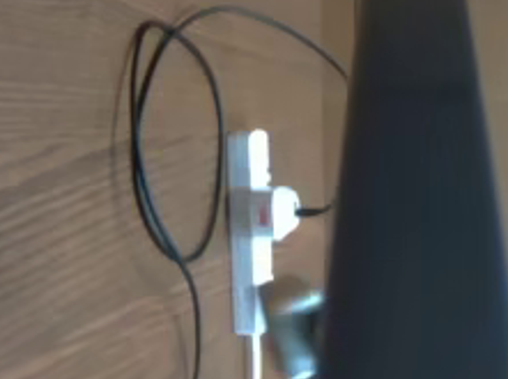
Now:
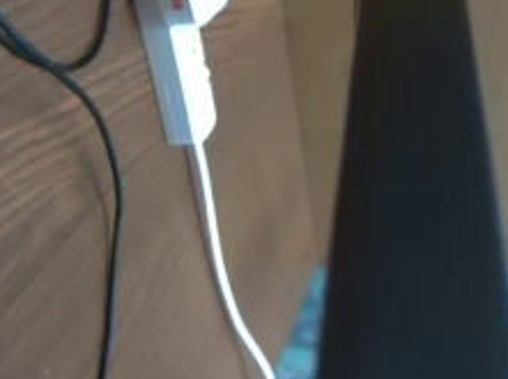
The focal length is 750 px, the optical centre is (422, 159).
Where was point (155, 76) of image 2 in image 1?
[234, 277]
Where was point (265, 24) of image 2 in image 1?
[311, 249]
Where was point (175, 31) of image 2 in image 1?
[256, 242]
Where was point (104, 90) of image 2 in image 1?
[203, 281]
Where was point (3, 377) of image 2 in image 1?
out of view
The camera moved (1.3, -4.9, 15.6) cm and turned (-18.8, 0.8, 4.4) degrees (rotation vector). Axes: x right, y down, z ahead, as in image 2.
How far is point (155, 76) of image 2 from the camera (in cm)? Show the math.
In image 1: (234, 277)
Lens distortion: small
Corrected for the turn = (234, 277) rotated by (18.8, -0.8, -4.4) degrees = (223, 44)
Parallax in x = 223 - 155 = 68 px
Pixels from centre = 223 - 422 = -199 px
Depth = (focal length * move right - pixels from centre * move ahead) / parallax = (750 * 1.3 - (-199) * 15.6) / 68 = (975 - (-3104.4)) / 68 = 4079.4 / 68 = 60.0 cm
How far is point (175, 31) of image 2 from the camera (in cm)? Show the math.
In image 1: (256, 242)
Lens distortion: small
Corrected for the turn = (256, 242) rotated by (18.8, -0.8, -4.4) degrees = (240, 6)
Parallax in x = 240 - 175 = 65 px
Pixels from centre = 240 - 422 = -182 px
Depth = (focal length * move right - pixels from centre * move ahead) / parallax = (750 * 1.3 - (-182) * 15.6) / 65 = (975 - (-2839.2)) / 65 = 3814.2 / 65 = 58.7 cm
